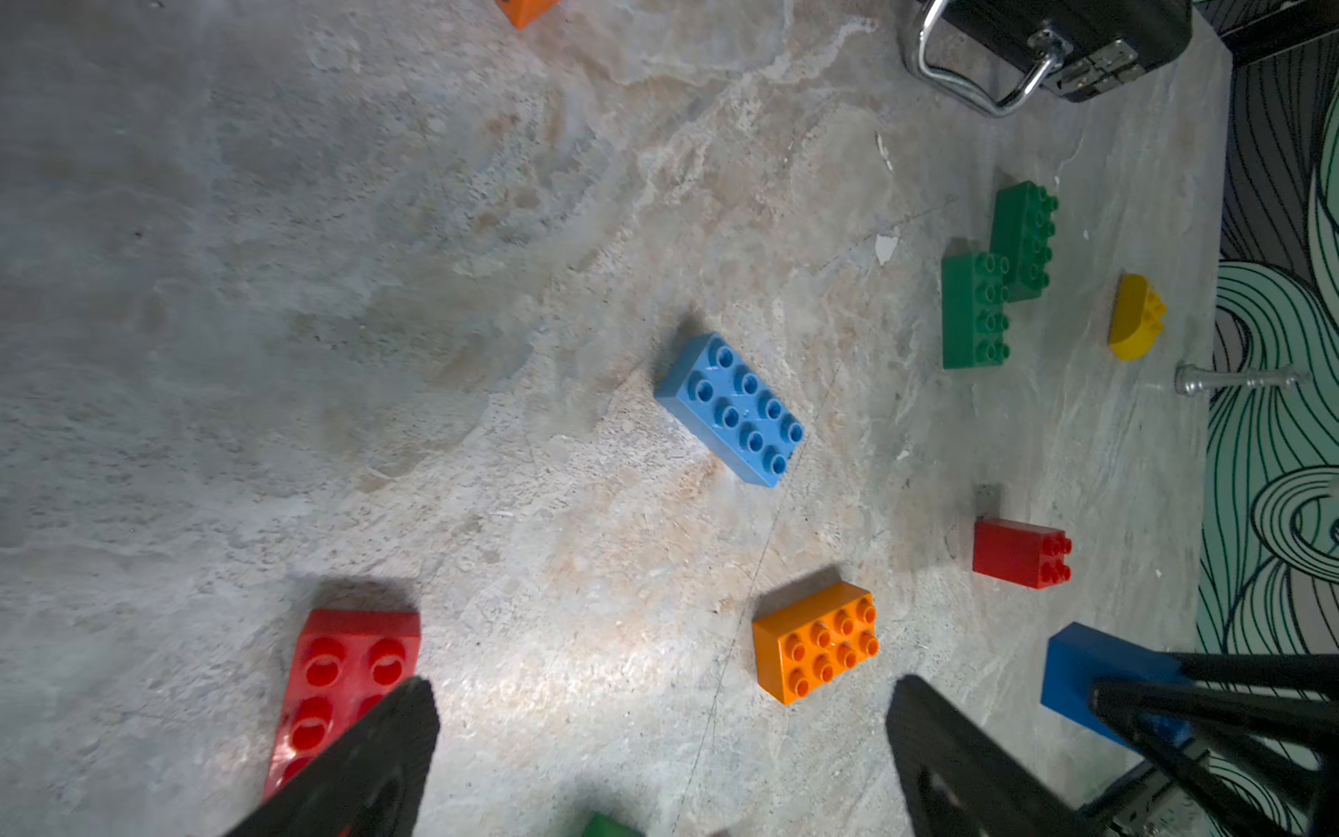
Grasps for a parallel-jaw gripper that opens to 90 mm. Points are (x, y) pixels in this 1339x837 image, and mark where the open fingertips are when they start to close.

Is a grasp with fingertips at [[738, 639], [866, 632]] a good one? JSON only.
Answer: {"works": true}

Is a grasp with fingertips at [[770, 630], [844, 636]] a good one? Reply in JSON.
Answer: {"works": false, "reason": "too_narrow"}

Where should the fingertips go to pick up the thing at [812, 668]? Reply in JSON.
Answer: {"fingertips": [[793, 558], [819, 707]]}

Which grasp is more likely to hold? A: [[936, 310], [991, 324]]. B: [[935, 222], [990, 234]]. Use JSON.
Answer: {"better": "A", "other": "misses"}

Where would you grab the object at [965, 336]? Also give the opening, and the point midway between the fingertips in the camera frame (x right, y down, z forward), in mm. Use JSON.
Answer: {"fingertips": [[974, 248], [977, 379]], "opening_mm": 77, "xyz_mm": [200, -67, 299]}

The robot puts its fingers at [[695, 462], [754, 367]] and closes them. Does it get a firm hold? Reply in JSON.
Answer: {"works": true}

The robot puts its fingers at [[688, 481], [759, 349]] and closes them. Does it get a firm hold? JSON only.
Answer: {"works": true}

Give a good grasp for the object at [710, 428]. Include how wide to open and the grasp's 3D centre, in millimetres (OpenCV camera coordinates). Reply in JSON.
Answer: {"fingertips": [[695, 466], [755, 364]], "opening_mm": 54, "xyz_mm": [29, -6, 211]}

